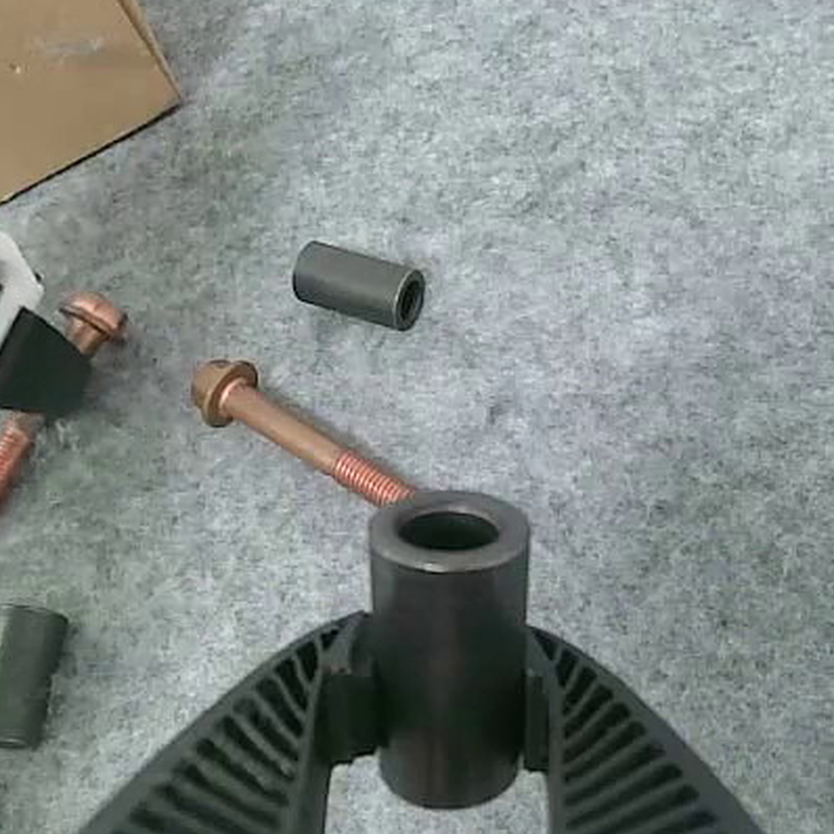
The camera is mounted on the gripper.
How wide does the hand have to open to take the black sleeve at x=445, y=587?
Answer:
about 2.0 cm
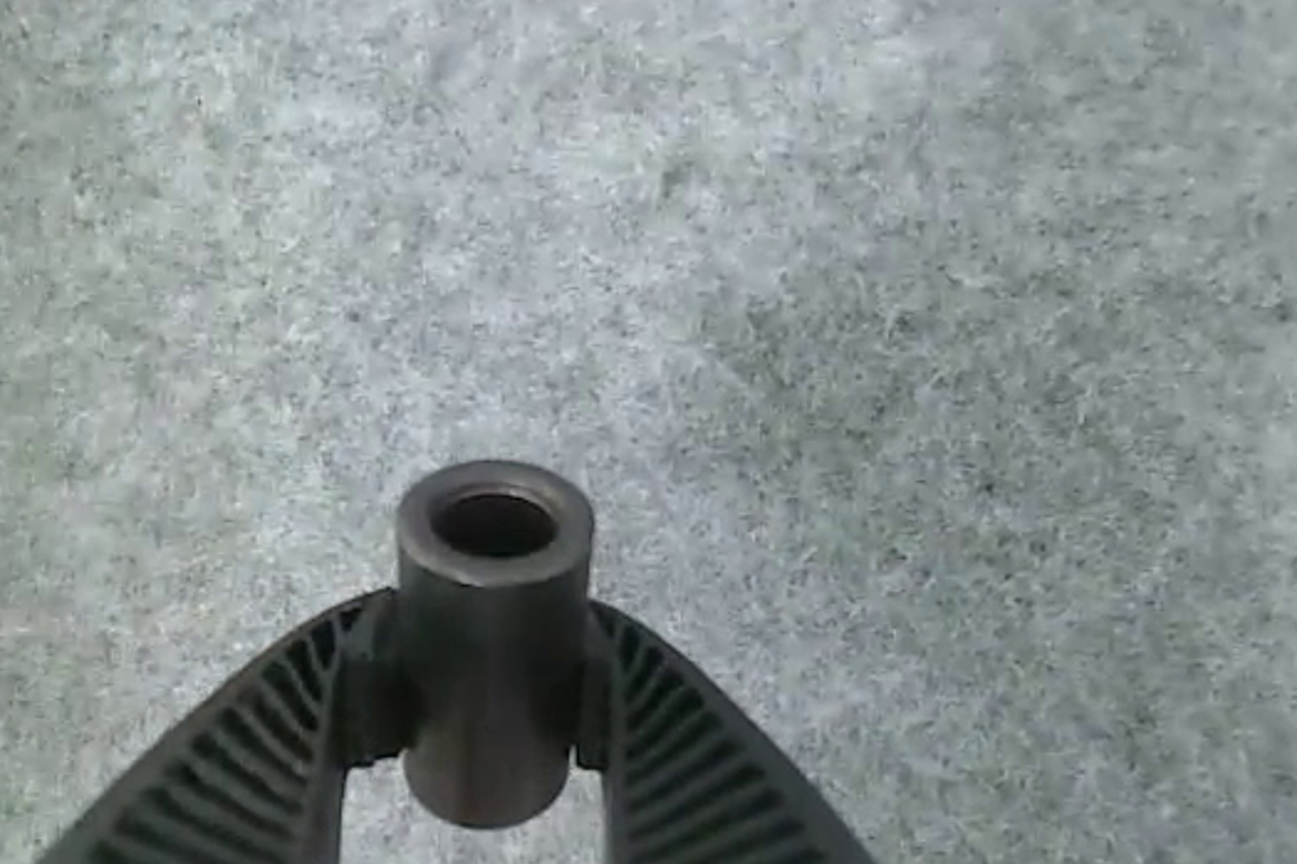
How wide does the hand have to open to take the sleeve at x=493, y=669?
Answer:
about 2.0 cm
